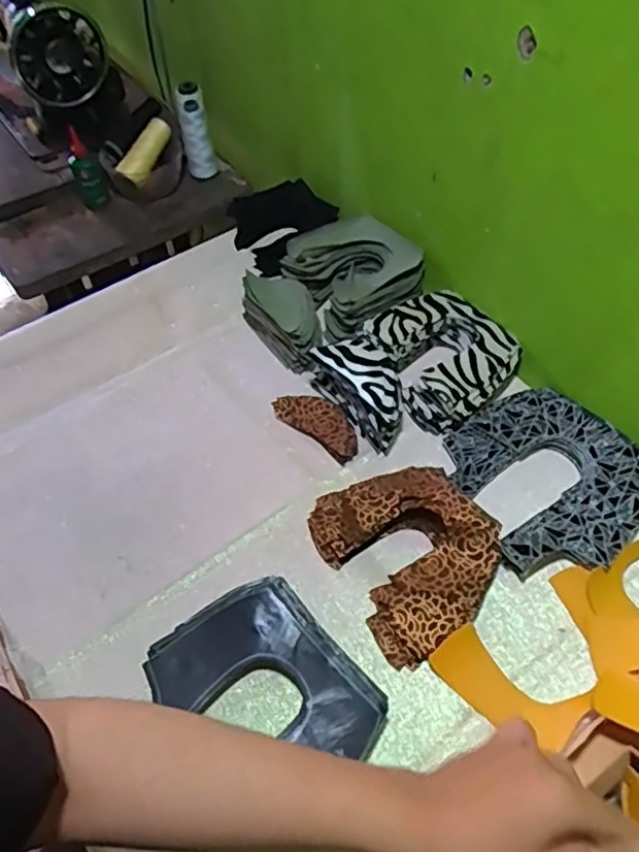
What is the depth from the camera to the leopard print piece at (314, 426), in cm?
71.7
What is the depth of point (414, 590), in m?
0.585
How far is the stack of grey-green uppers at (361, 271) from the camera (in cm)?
82.7
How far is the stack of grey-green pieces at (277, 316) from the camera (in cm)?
77.4
